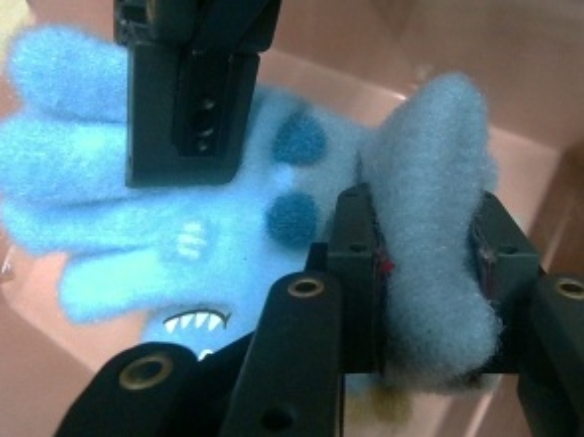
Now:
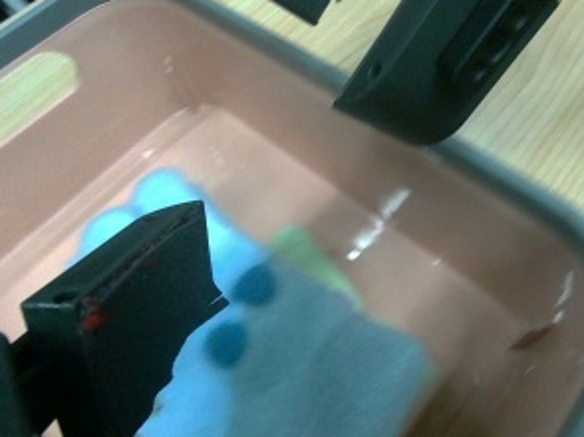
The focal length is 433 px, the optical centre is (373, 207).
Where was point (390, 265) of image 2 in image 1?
hidden
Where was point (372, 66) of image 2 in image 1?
moved
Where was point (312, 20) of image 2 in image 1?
out of view
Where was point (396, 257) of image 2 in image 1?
hidden
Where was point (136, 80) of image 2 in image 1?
[96, 9]
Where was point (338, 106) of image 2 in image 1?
moved
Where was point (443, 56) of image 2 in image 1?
moved
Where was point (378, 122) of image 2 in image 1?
moved
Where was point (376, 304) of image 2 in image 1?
hidden
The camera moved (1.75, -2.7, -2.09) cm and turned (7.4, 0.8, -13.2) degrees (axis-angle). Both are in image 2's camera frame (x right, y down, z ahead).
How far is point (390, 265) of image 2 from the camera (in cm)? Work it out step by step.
Same point in image 1: hidden, so can't triangulate
Depth ≈ 21.3 cm
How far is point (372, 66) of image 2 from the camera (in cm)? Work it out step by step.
Same point in image 1: it moved, so can't triangulate
Depth ≈ 7.6 cm
